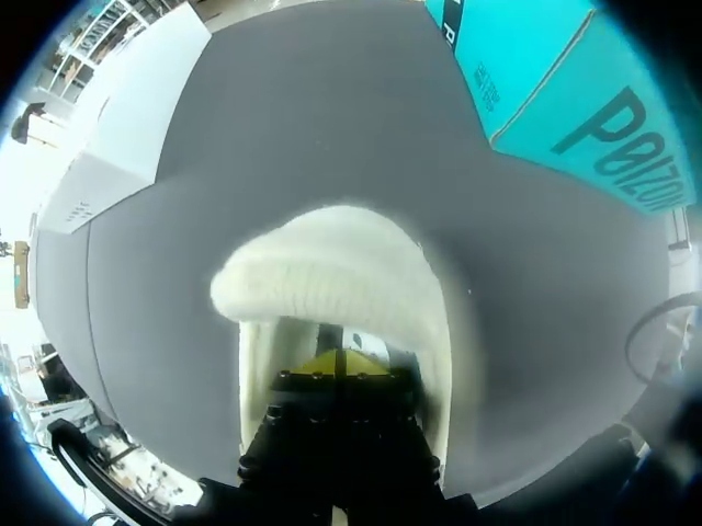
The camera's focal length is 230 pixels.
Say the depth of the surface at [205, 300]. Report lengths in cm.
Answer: approximately 16.0 cm
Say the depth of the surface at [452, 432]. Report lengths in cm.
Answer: approximately 13.6 cm
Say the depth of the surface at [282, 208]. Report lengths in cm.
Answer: approximately 15.5 cm
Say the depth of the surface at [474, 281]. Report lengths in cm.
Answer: approximately 13.9 cm
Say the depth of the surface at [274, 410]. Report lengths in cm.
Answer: approximately 6.7 cm
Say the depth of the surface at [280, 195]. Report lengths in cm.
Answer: approximately 15.5 cm
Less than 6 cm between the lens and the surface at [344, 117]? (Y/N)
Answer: N
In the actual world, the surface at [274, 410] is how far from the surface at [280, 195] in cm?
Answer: approximately 13.5 cm
